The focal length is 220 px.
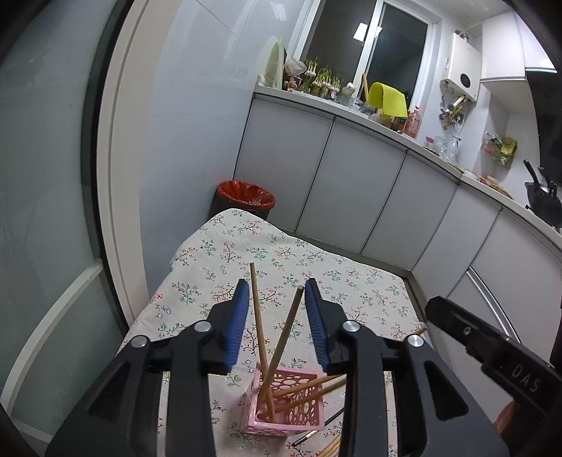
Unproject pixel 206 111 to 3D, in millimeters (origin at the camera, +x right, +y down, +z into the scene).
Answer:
(-210, -360, 552)

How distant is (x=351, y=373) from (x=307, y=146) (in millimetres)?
1000

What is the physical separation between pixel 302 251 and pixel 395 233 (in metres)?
0.77

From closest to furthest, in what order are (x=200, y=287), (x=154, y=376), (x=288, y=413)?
(x=154, y=376) → (x=288, y=413) → (x=200, y=287)

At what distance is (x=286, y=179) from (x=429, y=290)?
3.199 ft

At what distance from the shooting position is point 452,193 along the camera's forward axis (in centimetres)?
90.1

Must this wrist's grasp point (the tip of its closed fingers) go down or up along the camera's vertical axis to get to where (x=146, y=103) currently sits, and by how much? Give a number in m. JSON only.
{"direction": "up", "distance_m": 0.178}

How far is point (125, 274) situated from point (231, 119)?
2.356 ft

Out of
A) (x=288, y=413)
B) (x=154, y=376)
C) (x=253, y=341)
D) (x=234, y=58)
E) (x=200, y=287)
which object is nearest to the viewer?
(x=154, y=376)

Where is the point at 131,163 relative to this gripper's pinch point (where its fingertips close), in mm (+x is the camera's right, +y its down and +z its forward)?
(-167, -113, 68)

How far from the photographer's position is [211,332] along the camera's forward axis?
78 mm

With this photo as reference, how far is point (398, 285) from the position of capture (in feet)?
1.86

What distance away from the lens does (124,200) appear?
0.21 meters

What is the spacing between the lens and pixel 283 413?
0.22 metres

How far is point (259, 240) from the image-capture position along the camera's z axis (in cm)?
54.7

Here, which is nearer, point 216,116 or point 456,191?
point 216,116

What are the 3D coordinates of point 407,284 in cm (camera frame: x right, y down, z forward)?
(81.4, 32.4, 115.1)

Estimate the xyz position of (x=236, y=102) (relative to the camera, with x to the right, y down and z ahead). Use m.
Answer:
(-0.159, -0.507, 0.724)

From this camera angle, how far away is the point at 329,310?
0.307 ft

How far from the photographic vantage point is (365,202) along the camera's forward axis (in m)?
1.02

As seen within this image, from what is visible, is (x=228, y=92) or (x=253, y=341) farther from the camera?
(x=228, y=92)

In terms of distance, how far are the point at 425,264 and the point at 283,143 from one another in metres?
1.03

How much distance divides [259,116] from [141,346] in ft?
3.40

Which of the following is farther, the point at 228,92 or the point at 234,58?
the point at 228,92

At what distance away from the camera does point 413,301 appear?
3.354 ft

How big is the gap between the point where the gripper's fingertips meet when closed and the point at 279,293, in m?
0.31

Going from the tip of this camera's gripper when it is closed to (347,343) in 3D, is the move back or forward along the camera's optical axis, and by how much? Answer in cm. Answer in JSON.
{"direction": "back", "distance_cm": 5.5}
